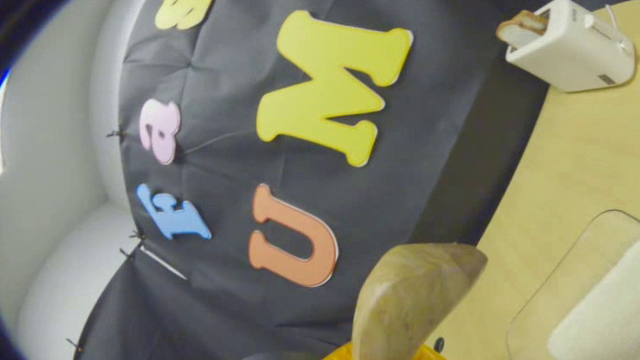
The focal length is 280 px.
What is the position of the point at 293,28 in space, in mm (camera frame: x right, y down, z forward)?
(-77, -387, 553)

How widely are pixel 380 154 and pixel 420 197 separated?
0.148m

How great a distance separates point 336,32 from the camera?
534 mm

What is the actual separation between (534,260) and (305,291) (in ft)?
2.228

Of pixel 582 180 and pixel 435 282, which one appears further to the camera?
pixel 582 180

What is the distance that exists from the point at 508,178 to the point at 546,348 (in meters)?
0.454

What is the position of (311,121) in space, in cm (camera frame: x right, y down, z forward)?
(-2.3, -15.3, 64.3)

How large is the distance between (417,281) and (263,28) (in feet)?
2.252

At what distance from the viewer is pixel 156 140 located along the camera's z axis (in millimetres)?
810

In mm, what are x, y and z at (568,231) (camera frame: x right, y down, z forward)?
(398, 74, 323)

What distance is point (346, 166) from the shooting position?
2.175 ft

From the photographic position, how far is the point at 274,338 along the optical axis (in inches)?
32.89

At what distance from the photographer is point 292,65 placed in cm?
59.5

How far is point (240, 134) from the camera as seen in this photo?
0.712 meters

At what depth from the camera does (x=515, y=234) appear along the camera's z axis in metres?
0.475

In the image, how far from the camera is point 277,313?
0.868 m

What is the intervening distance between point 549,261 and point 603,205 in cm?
14.9

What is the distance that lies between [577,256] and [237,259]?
91.6cm

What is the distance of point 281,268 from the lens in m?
0.834

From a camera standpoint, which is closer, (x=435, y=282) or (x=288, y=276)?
(x=435, y=282)

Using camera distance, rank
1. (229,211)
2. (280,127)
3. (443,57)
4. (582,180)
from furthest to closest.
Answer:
(229,211), (280,127), (443,57), (582,180)

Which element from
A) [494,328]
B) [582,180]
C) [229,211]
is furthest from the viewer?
[229,211]
